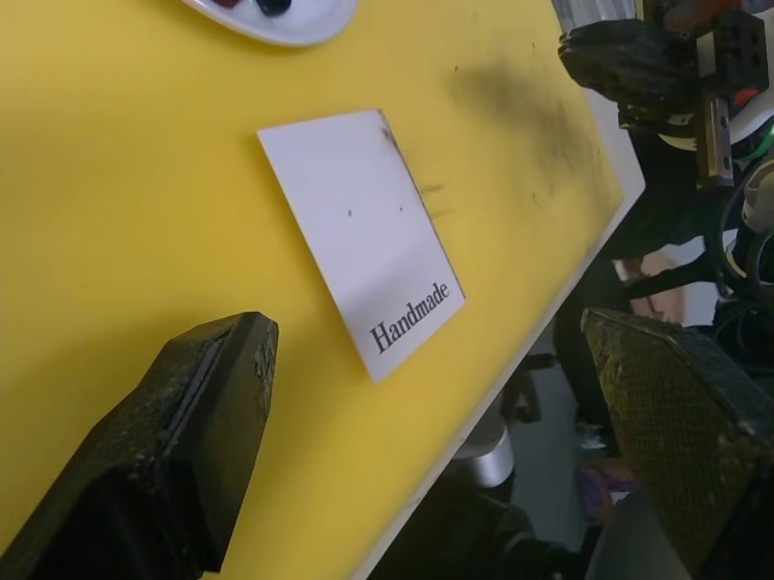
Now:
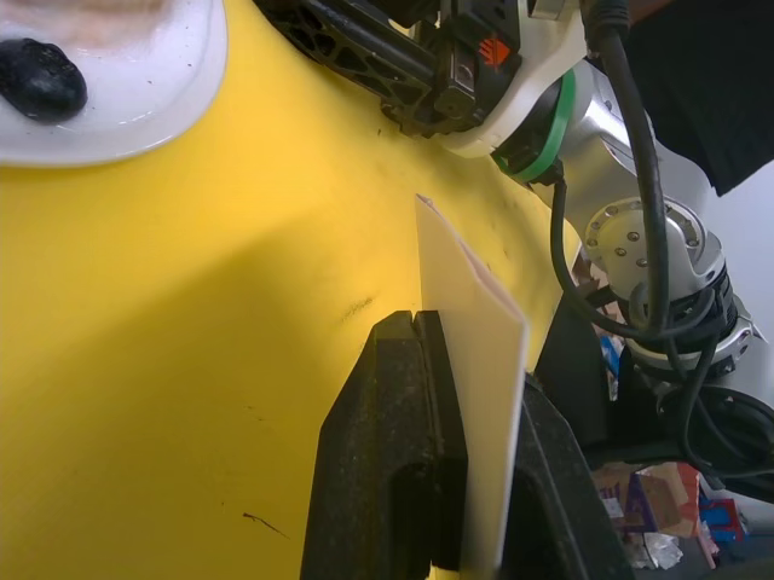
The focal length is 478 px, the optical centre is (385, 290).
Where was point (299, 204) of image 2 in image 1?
[394, 108]
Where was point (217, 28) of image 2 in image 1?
out of view
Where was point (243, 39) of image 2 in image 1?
out of view
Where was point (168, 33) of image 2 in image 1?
out of view
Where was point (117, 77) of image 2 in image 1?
out of view
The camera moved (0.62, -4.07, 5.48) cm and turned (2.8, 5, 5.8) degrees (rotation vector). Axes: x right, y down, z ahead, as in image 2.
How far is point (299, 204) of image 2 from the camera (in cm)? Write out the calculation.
In image 1: (394, 108)
Lens distortion: small
Without the rotation = (394, 108) rotated by (-2.8, -5, -5.8) degrees = (335, 136)
Shift in y = 136 − 204 = -68 px
Pixels from centre = 136 − 290 = -154 px
Depth = (focal length × move down − pixels from centre × move ahead) / shift = (478 × (-4.07) − (-154) × 5.48) / (-68) = (-1945.46 − (-843.92)) / (-68) = -1101.54 / (-68) = 16.2 cm
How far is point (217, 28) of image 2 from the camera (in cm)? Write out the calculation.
In image 1: out of view, so can't triangulate
Depth by eye ≈ 13.0 cm
